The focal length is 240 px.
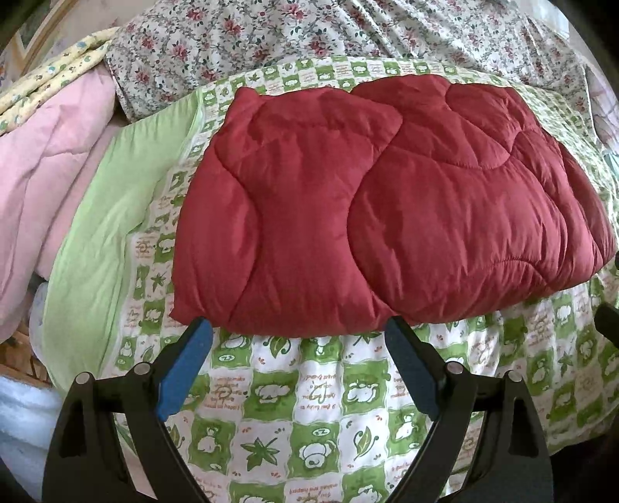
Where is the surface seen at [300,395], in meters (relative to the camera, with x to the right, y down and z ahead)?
(0.001, 0.111, 0.163)

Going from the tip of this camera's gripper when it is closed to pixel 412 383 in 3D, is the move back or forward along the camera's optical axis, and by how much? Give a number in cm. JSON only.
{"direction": "back", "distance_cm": 5.6}

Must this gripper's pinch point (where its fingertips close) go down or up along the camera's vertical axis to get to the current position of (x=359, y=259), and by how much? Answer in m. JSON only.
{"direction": "up", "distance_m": 0.031}

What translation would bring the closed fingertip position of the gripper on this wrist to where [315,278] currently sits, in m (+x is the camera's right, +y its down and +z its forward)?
(0.010, -0.020, 0.010)

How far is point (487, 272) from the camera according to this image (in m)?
0.116

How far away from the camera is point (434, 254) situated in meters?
0.124

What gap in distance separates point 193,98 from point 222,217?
50.4 centimetres

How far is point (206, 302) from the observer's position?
0.517 ft

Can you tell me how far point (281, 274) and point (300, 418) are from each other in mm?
113

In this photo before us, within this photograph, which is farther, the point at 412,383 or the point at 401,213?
the point at 401,213

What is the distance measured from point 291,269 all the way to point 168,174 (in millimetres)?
354

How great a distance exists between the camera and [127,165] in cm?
46.4

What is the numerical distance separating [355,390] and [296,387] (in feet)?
0.158

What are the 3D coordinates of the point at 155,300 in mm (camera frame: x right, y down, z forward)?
(-169, 56, 244)

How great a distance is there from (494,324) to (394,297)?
14.3 cm

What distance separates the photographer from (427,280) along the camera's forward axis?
0.125m

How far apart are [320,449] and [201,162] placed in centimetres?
27.3

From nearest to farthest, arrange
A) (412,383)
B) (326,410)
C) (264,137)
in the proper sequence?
1. (412,383)
2. (326,410)
3. (264,137)

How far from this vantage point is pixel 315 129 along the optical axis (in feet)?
0.625

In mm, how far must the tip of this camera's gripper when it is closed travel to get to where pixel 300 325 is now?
24

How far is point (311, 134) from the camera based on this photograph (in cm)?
18.8

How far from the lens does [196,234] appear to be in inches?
6.74

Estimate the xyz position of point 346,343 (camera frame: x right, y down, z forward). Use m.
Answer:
(0.040, 0.075, 0.188)

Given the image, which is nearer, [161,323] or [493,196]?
[493,196]

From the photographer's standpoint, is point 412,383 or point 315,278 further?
point 315,278

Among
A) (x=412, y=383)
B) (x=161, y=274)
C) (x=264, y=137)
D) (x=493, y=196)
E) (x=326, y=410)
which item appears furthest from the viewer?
(x=161, y=274)

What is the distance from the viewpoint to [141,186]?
390 millimetres
